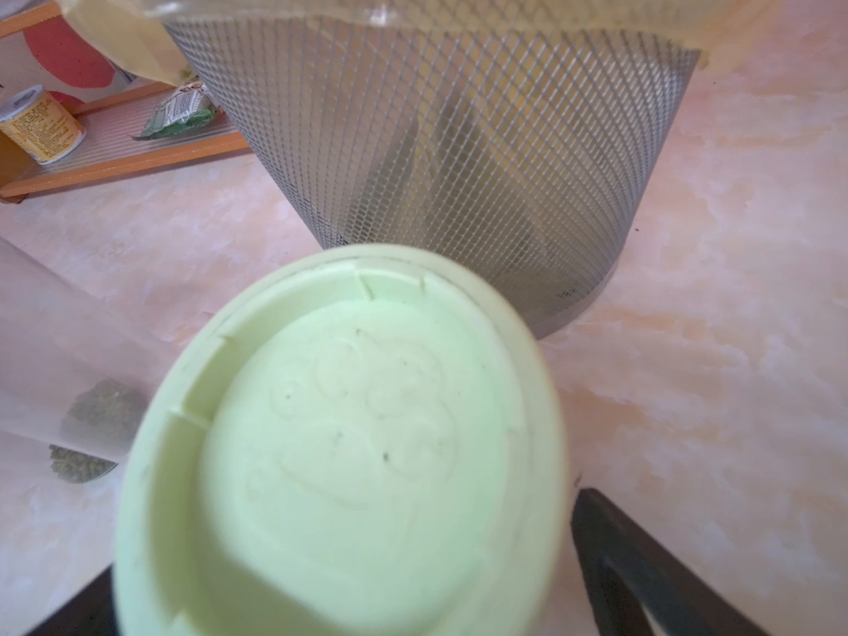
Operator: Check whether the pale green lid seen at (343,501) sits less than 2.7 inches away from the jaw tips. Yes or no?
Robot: yes
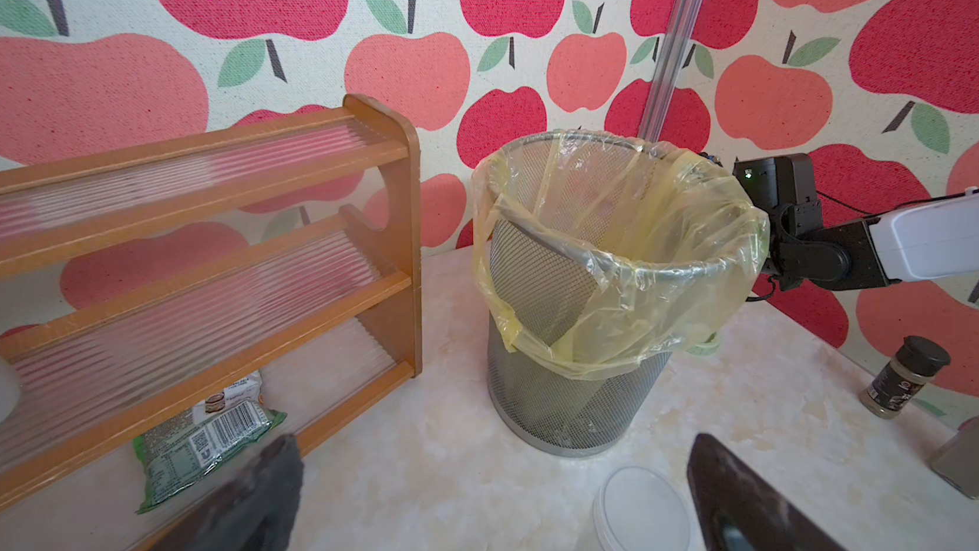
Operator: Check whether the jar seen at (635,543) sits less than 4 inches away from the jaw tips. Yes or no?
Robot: no
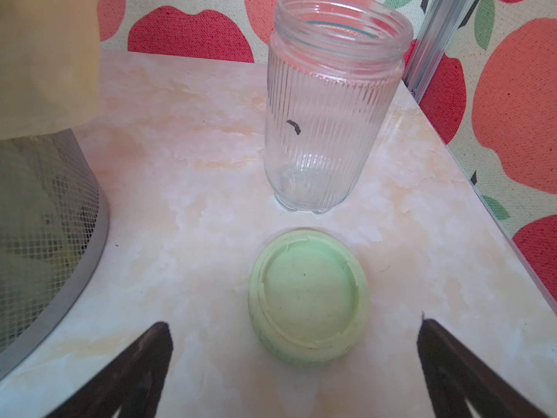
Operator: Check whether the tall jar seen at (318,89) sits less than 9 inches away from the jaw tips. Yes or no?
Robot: yes
